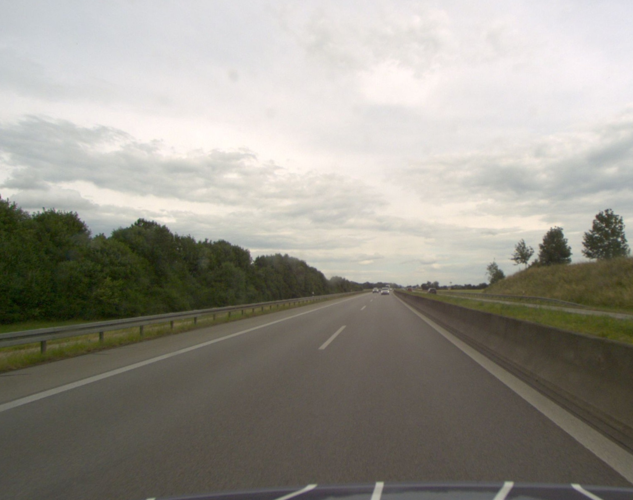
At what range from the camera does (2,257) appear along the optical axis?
4923 centimetres

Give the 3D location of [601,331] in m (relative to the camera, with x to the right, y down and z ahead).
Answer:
(4.64, 1.29, 5.43)

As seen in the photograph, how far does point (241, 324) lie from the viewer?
19.9m

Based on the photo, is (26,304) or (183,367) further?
(26,304)

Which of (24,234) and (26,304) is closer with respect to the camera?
(26,304)

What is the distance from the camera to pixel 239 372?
800cm

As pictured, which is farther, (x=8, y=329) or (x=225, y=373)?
(x=8, y=329)

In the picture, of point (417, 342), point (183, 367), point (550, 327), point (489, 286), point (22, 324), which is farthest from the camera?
point (489, 286)

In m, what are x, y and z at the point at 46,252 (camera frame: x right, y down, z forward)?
(-34.49, 0.84, 57.41)

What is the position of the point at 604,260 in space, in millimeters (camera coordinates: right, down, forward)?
(34339, 1067, 40437)

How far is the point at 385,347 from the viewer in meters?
10.0

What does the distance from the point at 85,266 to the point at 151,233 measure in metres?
25.3

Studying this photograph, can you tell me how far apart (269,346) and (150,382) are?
4.14 meters

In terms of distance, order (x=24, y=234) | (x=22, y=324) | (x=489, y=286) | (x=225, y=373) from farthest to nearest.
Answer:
(x=489, y=286), (x=24, y=234), (x=22, y=324), (x=225, y=373)

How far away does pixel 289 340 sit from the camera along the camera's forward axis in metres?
12.6

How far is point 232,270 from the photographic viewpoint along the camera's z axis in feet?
270

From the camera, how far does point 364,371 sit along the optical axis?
24.2 feet

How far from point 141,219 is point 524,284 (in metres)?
74.3

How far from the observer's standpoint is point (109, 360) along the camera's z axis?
1065 cm

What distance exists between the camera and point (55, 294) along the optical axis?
2012 inches

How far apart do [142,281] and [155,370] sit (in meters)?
56.6

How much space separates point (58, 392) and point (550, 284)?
171 ft

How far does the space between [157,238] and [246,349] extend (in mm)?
70241
